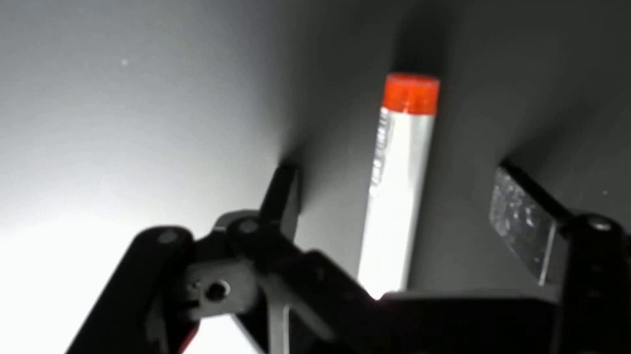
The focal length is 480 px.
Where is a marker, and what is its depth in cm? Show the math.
Position in the image: (398, 184)
Edge pixels: (370, 180), (421, 189)
Size in pixels = sqrt((421 - 370)**2 + (189 - 180)**2) = 52 px
Physical size ~ 1.6 cm
Depth = focal length * physical size / size in pixels = 480 * 1.6 / 52 = 14.8 cm
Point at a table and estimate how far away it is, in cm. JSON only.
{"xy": [86, 29], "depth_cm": 14.5}
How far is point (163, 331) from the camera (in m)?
0.09
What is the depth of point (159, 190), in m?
0.16
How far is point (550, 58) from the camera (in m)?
0.15
